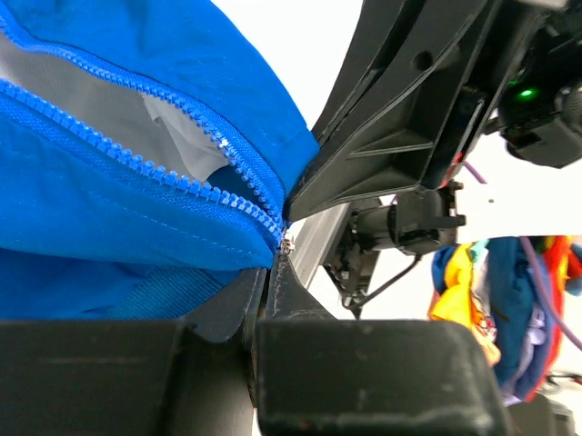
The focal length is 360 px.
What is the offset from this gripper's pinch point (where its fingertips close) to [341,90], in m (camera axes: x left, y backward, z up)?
(-0.030, -0.001, 0.072)

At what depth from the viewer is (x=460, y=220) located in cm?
40.6

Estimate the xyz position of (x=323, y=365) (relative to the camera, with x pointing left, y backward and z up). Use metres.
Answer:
(-0.003, -0.031, -0.013)

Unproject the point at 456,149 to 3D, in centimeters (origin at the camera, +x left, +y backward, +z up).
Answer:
(-8.3, -17.1, 3.5)

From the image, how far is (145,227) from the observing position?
0.435 ft

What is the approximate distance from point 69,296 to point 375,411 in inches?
7.45

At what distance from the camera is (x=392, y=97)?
0.140 meters

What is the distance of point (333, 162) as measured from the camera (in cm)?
14.6

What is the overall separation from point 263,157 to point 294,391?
0.384 ft

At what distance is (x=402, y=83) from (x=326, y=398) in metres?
0.137

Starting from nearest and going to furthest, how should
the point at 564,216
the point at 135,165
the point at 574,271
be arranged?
the point at 135,165 → the point at 564,216 → the point at 574,271

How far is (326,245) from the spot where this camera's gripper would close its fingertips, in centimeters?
31.9

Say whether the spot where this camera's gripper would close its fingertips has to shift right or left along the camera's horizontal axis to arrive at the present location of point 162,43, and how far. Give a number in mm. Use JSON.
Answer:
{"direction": "left", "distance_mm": 46}

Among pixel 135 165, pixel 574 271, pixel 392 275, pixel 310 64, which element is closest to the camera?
pixel 135 165

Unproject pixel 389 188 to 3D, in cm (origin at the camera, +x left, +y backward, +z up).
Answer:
(-5.2, -17.8, 1.6)

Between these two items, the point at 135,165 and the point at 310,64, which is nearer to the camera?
the point at 135,165

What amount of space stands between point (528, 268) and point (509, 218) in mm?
326

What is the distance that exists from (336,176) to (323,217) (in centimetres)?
31.9

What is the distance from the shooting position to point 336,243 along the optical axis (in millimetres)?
481

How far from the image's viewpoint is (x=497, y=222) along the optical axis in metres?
0.397

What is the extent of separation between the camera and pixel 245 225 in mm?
129

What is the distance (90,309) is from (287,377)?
0.178m

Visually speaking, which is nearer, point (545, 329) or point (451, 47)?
point (451, 47)

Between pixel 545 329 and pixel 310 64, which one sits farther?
pixel 545 329

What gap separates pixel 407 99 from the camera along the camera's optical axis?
160 millimetres

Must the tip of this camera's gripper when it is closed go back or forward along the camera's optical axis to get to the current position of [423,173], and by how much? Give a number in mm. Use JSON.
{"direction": "forward", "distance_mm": 31}

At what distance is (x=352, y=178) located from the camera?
0.165m
